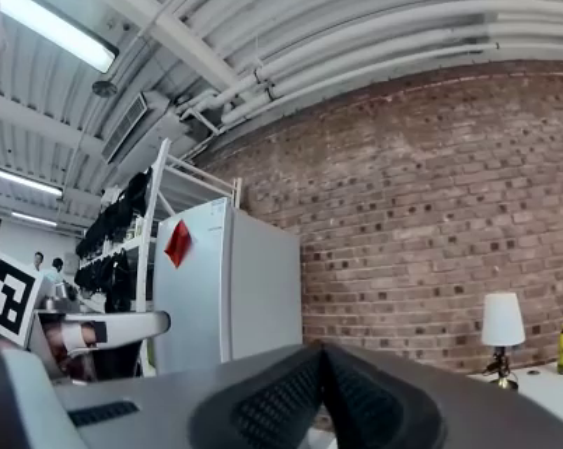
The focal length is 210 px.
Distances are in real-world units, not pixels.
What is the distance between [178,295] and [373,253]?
895 millimetres

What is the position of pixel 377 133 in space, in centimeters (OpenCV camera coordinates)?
(55.3, -56.1, 113.7)

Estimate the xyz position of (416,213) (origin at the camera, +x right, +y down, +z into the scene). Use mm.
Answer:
(657, -64, 902)

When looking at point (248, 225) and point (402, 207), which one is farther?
point (402, 207)

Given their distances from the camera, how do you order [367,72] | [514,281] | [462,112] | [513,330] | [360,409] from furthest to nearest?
1. [367,72]
2. [462,112]
3. [514,281]
4. [513,330]
5. [360,409]

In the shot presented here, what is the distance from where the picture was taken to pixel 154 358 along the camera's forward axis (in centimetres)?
84.4

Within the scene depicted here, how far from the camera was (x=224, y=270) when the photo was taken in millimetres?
700

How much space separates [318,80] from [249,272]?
1267mm

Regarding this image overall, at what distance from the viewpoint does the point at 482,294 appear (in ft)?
2.09

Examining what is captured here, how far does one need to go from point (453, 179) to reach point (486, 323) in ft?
2.31

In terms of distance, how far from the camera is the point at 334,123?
133.9 centimetres

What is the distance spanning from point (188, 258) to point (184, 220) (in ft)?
0.55

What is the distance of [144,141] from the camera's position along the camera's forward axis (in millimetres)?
1962

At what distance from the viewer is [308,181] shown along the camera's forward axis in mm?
1323

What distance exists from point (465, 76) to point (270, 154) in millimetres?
1468

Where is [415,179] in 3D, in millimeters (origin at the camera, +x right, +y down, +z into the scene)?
(679, -246, 945)

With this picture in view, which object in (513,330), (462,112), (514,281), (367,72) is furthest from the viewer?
(367,72)

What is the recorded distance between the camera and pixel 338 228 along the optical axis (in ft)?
3.70

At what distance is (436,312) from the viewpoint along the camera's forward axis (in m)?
0.74

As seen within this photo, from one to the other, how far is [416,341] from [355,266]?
48.1 cm

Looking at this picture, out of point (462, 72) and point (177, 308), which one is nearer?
point (177, 308)

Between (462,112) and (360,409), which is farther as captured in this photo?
(462,112)

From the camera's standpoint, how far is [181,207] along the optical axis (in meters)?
1.69
